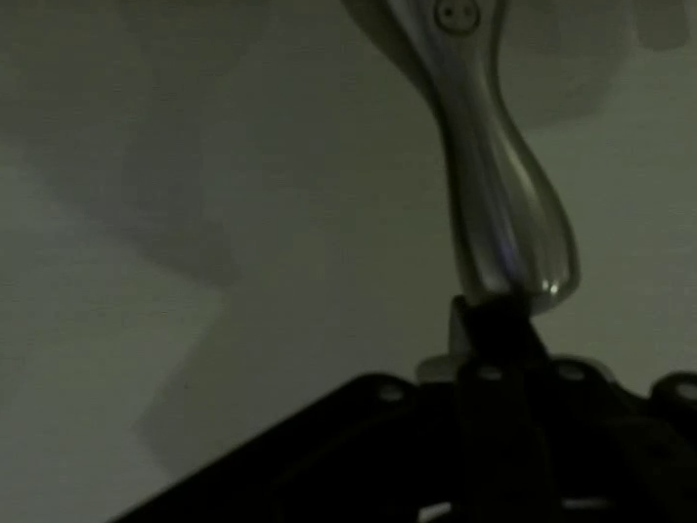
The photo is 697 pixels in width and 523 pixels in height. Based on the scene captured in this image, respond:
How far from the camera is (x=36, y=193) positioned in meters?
0.264

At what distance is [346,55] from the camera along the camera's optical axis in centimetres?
28.6

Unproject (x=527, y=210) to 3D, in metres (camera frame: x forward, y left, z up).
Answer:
(0.150, -0.038, 0.011)

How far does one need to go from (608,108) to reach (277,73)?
0.452ft

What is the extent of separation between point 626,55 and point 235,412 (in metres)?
0.217

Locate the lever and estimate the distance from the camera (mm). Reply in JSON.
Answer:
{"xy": [478, 115], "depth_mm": 161}

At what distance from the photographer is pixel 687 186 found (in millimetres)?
300

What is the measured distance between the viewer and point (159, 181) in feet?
0.887

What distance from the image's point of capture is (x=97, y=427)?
256mm

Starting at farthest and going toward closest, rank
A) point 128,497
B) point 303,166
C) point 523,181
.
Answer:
1. point 303,166
2. point 128,497
3. point 523,181

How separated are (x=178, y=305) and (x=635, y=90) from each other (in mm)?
207

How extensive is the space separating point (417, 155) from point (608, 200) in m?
0.082

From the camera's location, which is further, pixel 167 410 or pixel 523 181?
pixel 167 410

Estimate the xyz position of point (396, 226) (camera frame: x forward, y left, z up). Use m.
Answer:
(0.280, -0.019, 0.014)

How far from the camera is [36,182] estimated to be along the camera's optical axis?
0.265 m

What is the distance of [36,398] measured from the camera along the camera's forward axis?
0.837ft

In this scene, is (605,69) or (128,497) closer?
(128,497)

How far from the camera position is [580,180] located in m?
0.294
